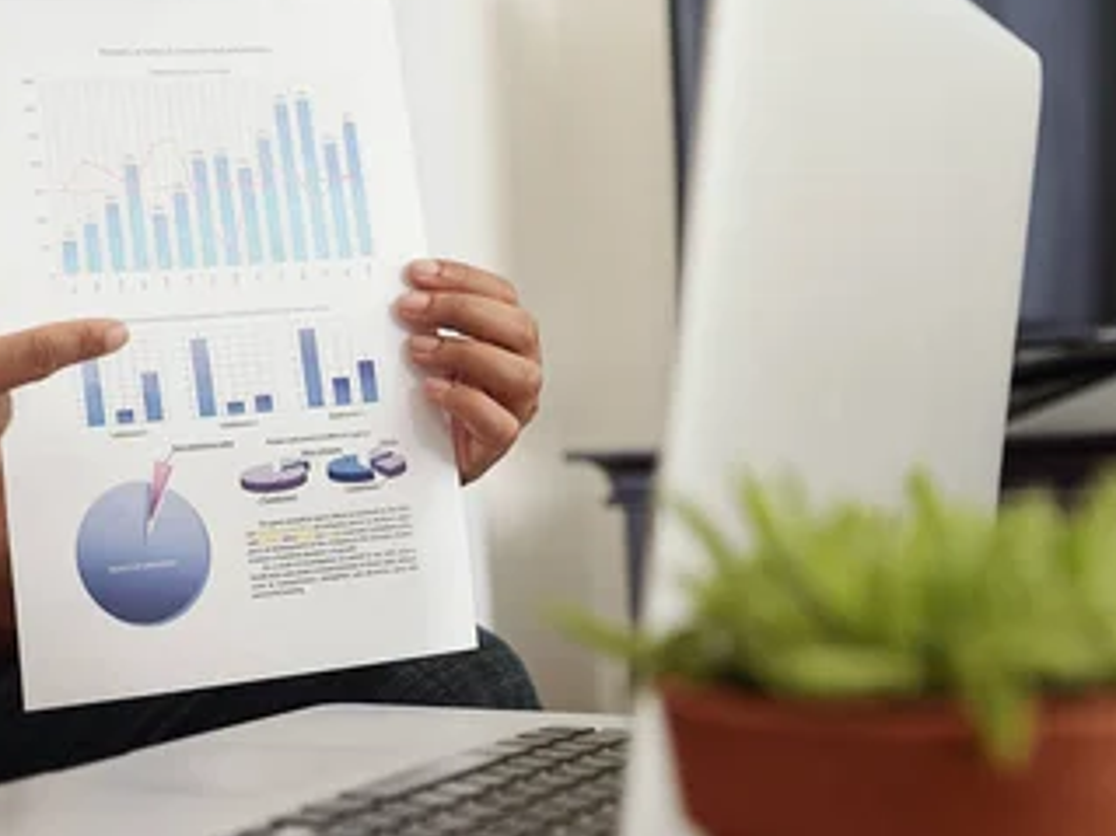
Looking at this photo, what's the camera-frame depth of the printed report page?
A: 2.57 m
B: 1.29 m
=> B
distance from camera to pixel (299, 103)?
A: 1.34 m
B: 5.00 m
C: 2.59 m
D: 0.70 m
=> A
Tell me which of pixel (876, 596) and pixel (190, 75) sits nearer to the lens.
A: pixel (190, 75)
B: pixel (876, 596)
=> B
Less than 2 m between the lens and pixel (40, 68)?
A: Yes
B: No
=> A
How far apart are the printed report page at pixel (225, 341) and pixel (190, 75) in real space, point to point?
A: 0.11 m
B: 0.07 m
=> A
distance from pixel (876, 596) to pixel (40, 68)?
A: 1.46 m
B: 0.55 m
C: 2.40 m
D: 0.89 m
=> B
